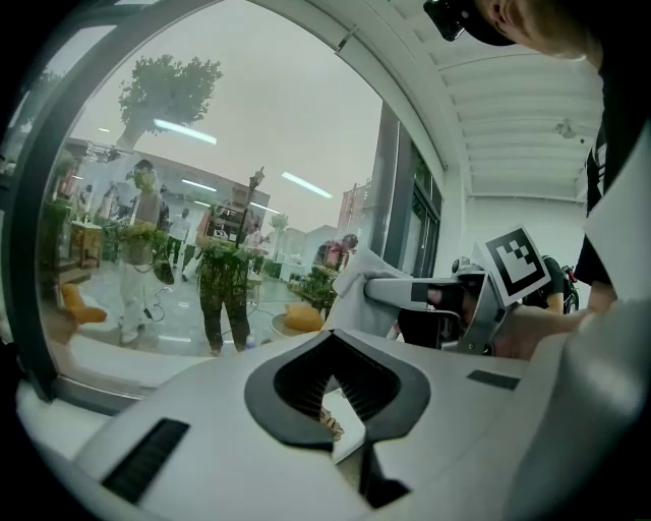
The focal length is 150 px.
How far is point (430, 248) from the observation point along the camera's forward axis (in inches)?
56.81

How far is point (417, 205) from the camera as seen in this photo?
1168 millimetres

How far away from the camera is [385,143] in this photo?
1.050 m

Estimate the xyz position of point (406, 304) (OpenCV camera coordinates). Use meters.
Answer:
(0.078, 0.047, 0.138)

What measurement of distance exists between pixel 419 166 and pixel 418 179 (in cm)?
14.4

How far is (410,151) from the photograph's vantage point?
3.005 ft

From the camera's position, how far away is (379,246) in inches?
38.43

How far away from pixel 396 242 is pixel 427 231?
766 mm

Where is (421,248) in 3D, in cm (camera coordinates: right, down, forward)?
(92.0, -8.6, 136.6)

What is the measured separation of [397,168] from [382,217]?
15.66 inches

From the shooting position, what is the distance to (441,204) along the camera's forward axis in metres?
1.458

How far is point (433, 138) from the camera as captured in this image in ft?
3.639

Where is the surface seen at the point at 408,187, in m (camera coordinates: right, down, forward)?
(0.535, -0.464, 0.899)

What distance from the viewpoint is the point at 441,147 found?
118.1 cm

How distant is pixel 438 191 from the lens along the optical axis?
52.02 inches
